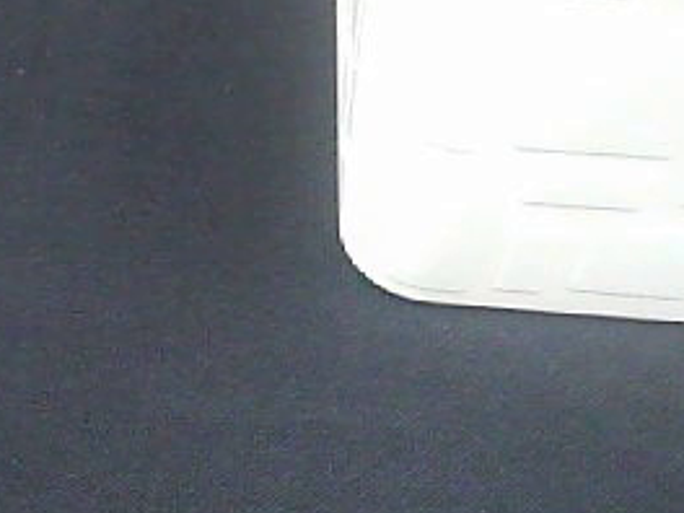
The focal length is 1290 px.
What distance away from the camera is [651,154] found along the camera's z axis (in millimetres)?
396

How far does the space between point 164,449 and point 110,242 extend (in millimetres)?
91

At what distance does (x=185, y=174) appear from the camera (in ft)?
1.60

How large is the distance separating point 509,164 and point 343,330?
8.7 centimetres

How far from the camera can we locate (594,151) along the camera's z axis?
39.6 cm

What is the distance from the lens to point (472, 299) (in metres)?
0.46

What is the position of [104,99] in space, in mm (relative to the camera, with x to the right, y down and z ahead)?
(-94, -62, 512)

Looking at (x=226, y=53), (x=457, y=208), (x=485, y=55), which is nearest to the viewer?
(x=485, y=55)

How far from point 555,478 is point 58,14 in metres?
0.28

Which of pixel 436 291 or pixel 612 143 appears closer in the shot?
pixel 612 143

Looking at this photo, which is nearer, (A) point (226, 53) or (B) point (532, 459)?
(B) point (532, 459)

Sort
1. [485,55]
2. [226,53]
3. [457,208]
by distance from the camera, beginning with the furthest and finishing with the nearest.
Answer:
1. [226,53]
2. [457,208]
3. [485,55]

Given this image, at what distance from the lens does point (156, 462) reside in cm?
40.3

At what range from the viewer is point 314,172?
498 mm

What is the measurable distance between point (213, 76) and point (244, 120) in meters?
0.03

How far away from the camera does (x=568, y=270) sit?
44.1 centimetres

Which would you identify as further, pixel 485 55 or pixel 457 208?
pixel 457 208

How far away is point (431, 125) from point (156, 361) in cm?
12.1

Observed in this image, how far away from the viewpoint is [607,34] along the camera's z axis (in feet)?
1.18

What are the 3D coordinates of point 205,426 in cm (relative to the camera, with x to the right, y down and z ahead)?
(-4.4, 5.5, 41.5)

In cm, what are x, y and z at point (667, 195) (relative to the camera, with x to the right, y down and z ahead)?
(9.8, -1.8, 41.0)

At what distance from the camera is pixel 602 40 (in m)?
0.36

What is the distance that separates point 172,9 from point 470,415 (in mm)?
230
